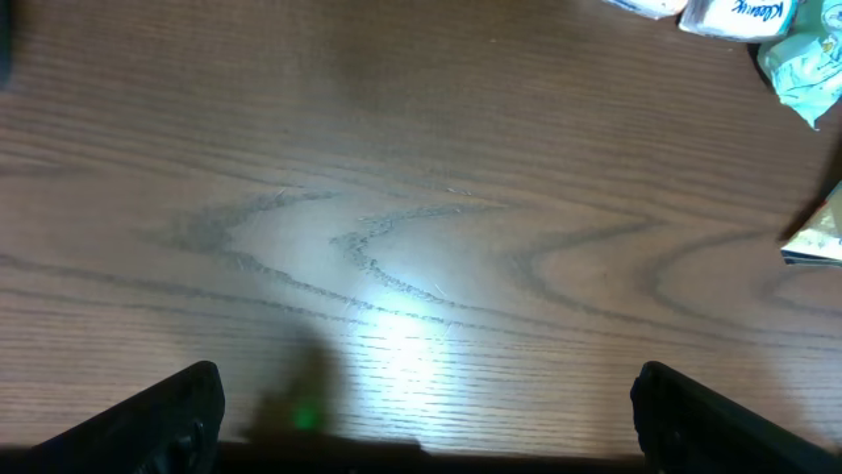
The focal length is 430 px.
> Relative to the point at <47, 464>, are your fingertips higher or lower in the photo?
Higher
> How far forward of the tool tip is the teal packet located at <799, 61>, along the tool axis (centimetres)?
Roughly 19.5 cm
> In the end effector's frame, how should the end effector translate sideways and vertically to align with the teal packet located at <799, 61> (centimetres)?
21.8 cm right, 5.6 cm up
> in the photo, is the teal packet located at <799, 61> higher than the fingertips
Yes
